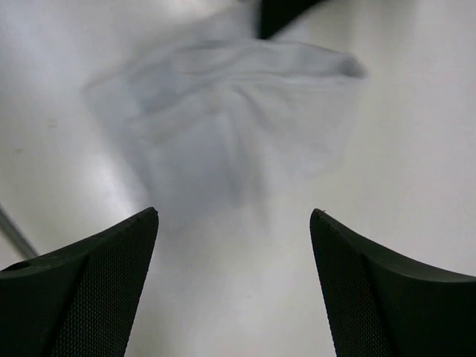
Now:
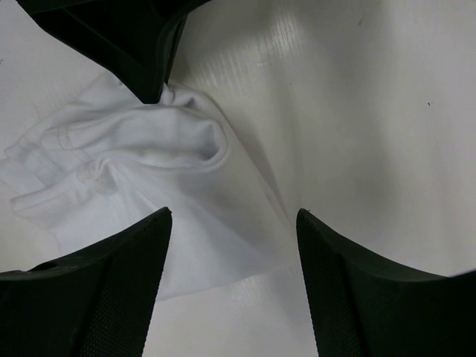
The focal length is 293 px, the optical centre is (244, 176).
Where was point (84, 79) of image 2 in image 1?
[195, 11]
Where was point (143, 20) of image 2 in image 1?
out of view
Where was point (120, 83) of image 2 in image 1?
[241, 19]
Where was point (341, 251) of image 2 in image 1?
on the gripper
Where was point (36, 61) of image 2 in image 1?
out of view
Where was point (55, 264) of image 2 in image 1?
on the gripper
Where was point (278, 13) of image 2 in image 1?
out of view
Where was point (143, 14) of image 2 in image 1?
out of view
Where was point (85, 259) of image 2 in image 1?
on the gripper
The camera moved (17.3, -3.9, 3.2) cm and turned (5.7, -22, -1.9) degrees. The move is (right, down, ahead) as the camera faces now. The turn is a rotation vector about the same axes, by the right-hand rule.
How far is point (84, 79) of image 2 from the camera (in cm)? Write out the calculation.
Same point in image 1: (195, 11)
Lens distortion: small
With the camera's turn undone = (195, 11) rotated by (-5.7, 22, 1.9) degrees = (314, 46)
Disparity in x = 314 - 84 = 230 px
Pixels from centre = 314 - 244 = 70 px
Depth = (focal length * move right - pixels from centre * move ahead) / disparity = (293 * 17.3 - 70 * 3.2) / 230 = (5068.9 - 224) / 230 = 4844.9 / 230 = 21.1 cm
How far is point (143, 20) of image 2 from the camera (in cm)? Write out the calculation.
Same point in image 1: out of view, so can't triangulate
Depth ~ 12.6 cm
